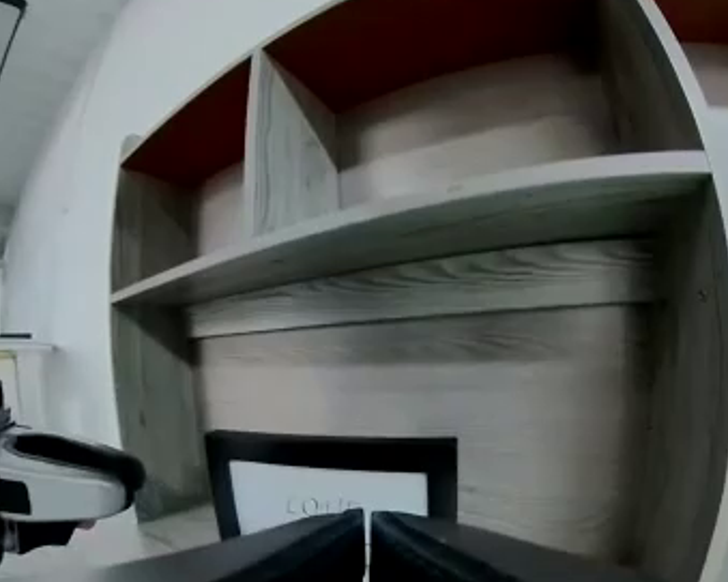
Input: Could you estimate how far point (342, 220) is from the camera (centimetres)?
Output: Depth: 22.2 cm.
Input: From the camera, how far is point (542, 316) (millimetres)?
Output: 274 mm from the camera.
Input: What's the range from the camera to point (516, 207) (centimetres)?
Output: About 19.5 cm from the camera.
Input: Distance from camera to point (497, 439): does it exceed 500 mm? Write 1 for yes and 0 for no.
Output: 0
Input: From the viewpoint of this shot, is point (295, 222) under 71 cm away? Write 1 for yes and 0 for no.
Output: 1
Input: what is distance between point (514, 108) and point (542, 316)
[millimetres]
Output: I get 215 mm.
